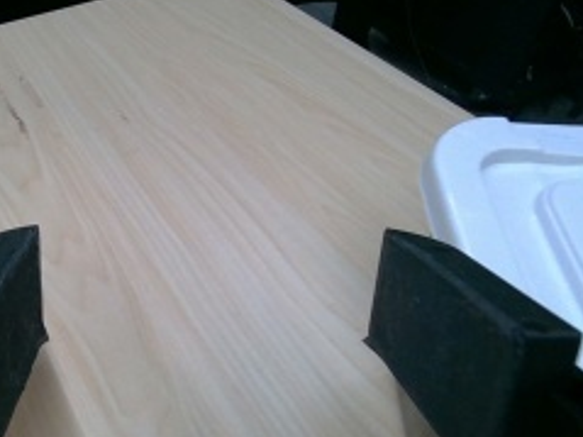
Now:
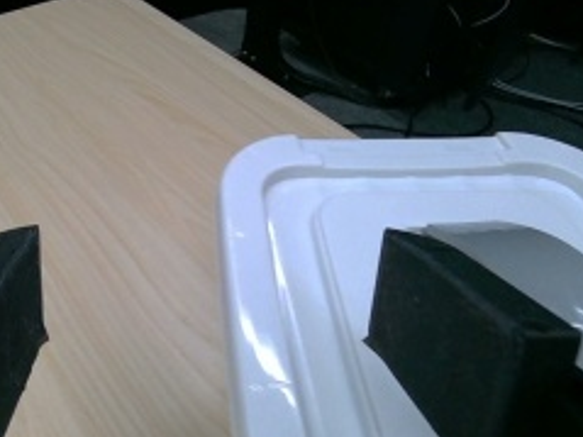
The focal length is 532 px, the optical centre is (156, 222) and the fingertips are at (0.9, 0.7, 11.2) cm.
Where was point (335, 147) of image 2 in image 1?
[551, 133]
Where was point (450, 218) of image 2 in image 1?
out of view
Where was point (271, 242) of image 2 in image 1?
[499, 225]
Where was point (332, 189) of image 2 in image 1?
[552, 175]
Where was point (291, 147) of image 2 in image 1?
[503, 130]
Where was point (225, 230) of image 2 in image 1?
[449, 209]
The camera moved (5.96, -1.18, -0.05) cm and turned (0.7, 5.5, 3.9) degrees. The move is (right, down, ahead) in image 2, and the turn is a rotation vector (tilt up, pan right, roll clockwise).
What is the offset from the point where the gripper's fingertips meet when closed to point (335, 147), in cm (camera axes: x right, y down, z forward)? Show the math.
Same point in image 1: (551, 133)
Lens distortion: small
Corrected for the turn = (551, 133) rotated by (-0.7, -5.5, -3.9) degrees = (470, 122)
Shift in x = 470 - 335 = 135 px
Pixels from centre = 470 - 156 = 314 px
Depth = (focal length × move right - pixels from centre × move ahead) / shift = (532 × 5.96 - 314 × (-0.05)) / 135 = (3170.72 - (-15.7)) / 135 = 3186.42 / 135 = 23.6 cm
Right of the camera = (x - centre x) × depth / focal length = (335 - 156) × 23.6 / 532 = 7.9 cm
Down from the camera = (y - centre y) × depth / focal length = (147 - 222) × 23.6 / 532 = -3.3 cm
From the fingertips = (right, down, depth) - fingertips = (7.9, -3.3, 23.6) - (0.9, 0.7, 11.2) = (7.0, -4.0, 12.4) cm
Would closing now pinch that exact spot? no
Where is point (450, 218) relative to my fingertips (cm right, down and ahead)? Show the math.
Same point in image 1: out of view, so can't triangulate
Depth by eye ≈ 20.9 cm
Right of the camera = (x - centre x) × depth / focal length = (450 - 156) × 20.9 / 532 = 11.5 cm
Down from the camera = (y - centre y) × depth / focal length = (218 - 222) × 20.9 / 532 = -0.2 cm
From the fingertips = (right, down, depth) - fingertips = (11.5, -0.2, 20.9) - (0.9, 0.7, 11.2) = (10.6, -0.9, 9.7) cm
Would closing now pinch that exact spot? no
